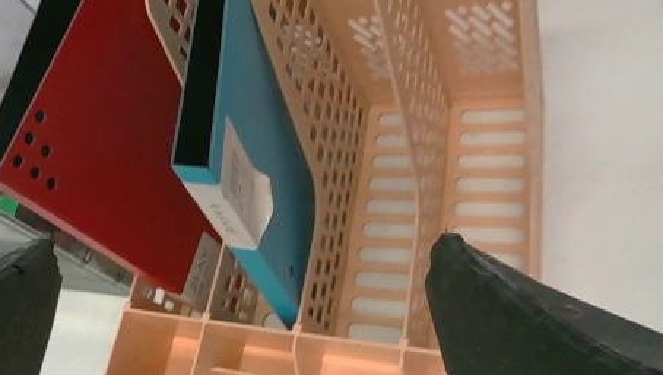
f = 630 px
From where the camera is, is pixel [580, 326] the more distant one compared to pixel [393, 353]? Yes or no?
no
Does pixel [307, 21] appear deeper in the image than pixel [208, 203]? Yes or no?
yes
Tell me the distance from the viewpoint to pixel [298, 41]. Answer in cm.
47.3 centimetres
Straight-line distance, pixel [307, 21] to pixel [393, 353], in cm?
25.7 centimetres
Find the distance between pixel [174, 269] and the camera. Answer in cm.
49.8 centimetres
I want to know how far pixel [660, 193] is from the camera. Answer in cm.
53.5 centimetres
